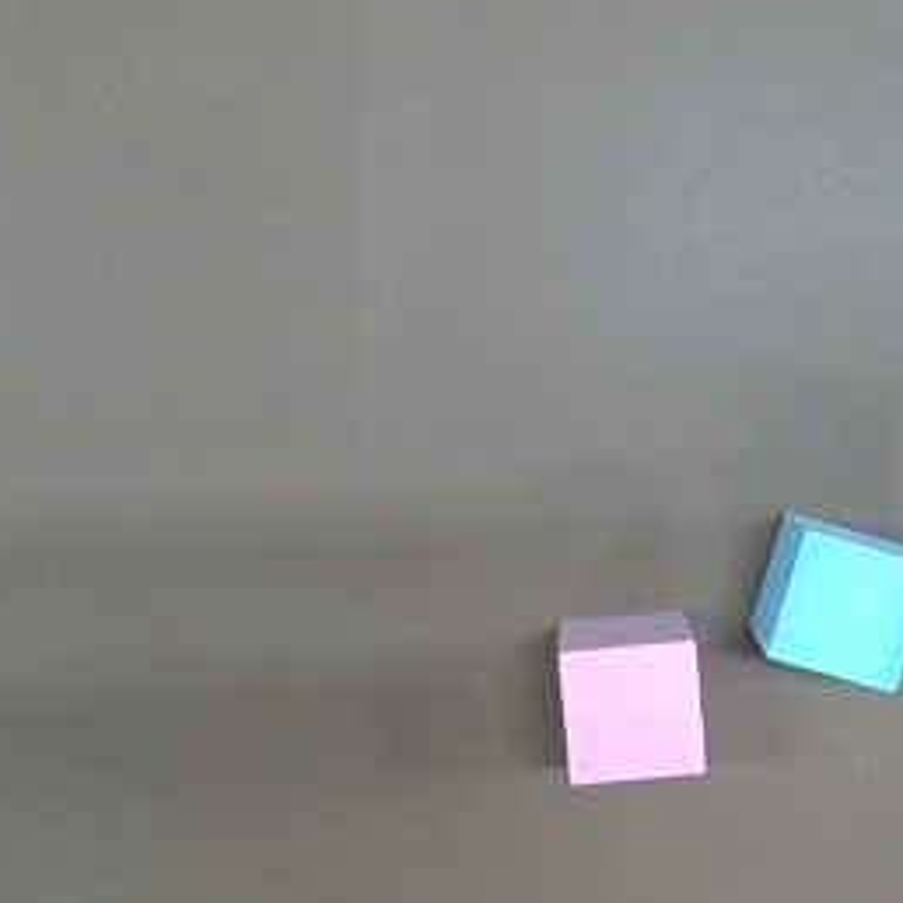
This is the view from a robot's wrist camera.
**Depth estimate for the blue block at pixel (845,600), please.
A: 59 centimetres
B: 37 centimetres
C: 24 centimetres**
A: 59 centimetres

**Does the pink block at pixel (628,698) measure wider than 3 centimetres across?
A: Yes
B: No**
A: Yes

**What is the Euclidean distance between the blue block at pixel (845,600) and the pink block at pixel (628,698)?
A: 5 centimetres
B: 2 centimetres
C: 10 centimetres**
C: 10 centimetres

